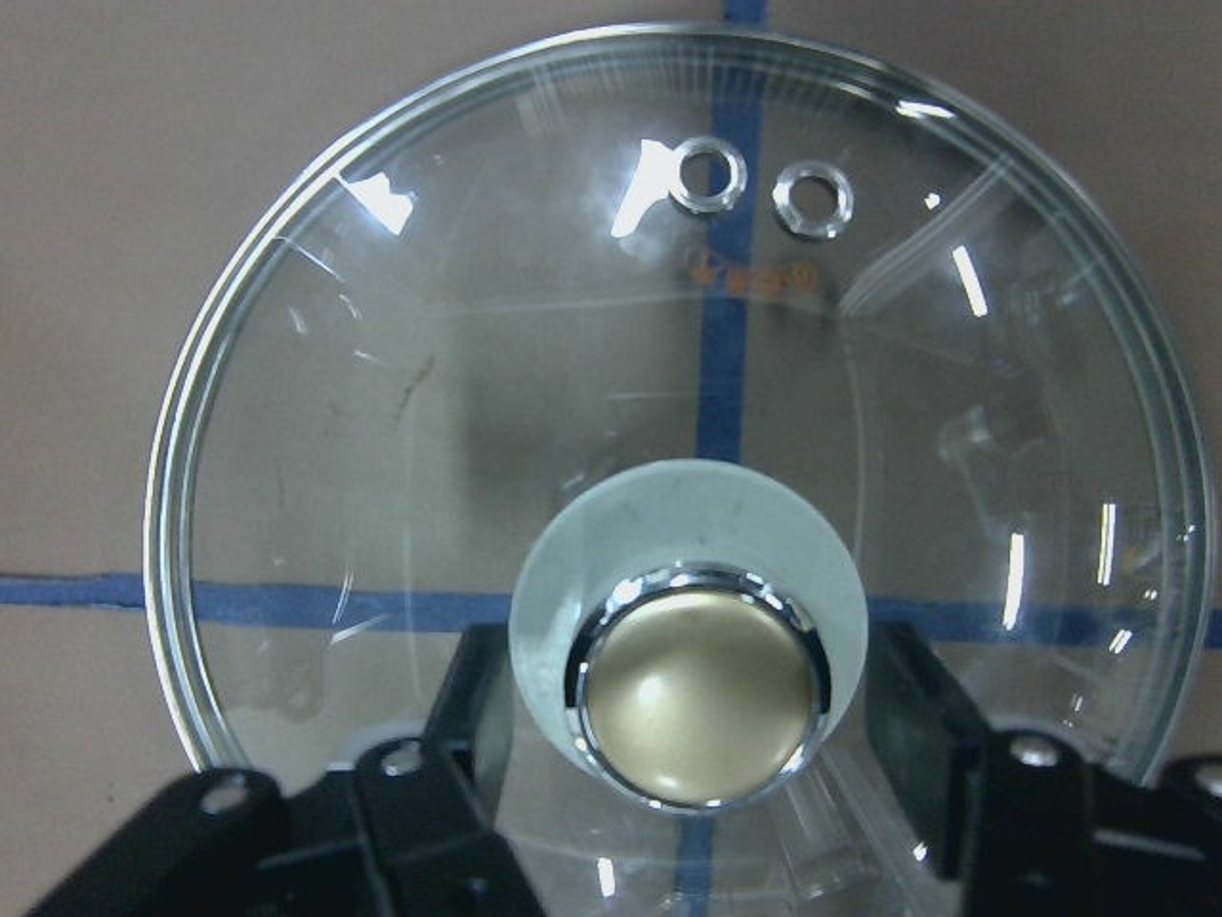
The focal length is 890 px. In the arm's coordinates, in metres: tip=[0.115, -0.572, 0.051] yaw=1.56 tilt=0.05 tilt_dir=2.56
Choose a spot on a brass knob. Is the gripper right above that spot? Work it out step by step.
Brass knob: at (703, 688)
Going straight down, the gripper lands at: (691, 672)
Error right in the picture ≈ 0.001 m
Error up in the picture ≈ 0.005 m
Picture right, in the arm's axes = (cos(yaw), sin(yaw)) = (cos(1.56), sin(1.56)) = (0.011, 1.000)
Picture up, in the arm's axes = (-sin(yaw), cos(yaw)) = (-1.000, 0.011)
Move = error right × picture right + error up × picture up = 0.001 × (0.011, 1.000) + 0.005 × (-1.000, 0.011) = (-0.005, 0.001) m
Goal = tip + move = (0.115, -0.572) + (-0.005, 0.001) = (0.110, -0.571) m
Distance to move = √((-0.005)² + 0.001²) = 0.005 m
Lined up (within 0.02 m)? 0.005 < 0.02, so yes
